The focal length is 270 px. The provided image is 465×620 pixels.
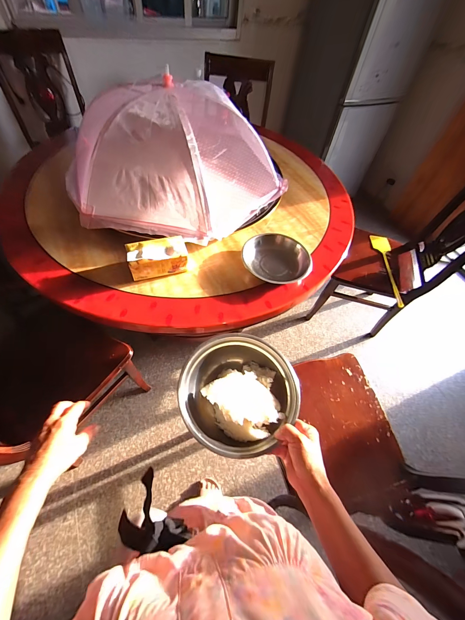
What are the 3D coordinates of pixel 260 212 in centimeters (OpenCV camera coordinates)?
(9.5, -33.2, 90.1)

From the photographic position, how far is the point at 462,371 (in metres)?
1.522

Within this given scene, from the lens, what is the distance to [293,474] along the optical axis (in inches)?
15.35

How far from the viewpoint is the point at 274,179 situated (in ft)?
3.139

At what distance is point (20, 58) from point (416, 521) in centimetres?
235.9

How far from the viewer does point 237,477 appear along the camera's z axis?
1.147 metres

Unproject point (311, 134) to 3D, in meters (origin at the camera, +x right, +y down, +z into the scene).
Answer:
(0.570, -1.261, 1.905)

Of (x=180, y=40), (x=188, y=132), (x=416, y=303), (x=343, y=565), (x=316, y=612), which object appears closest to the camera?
(x=316, y=612)

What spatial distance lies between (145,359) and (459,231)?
1.604m

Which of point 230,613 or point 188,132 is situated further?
point 188,132

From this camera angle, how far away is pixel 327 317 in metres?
1.659

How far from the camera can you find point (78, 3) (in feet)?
4.137

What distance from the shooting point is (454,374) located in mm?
1505

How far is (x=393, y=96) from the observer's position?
1.700 meters

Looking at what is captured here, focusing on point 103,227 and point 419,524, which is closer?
point 419,524

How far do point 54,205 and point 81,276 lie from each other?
34.0 centimetres

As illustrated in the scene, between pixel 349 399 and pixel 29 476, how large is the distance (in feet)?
3.007

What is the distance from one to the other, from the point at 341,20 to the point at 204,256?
1.708m

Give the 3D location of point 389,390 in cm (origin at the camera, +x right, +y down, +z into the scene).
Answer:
(82.9, 42.5, 140.3)

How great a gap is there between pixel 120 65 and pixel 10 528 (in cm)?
204.3

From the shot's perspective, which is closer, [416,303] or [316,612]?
[316,612]

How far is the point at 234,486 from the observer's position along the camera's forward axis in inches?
44.38

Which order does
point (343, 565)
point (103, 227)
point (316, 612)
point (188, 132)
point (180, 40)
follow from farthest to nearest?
1. point (180, 40)
2. point (103, 227)
3. point (188, 132)
4. point (343, 565)
5. point (316, 612)
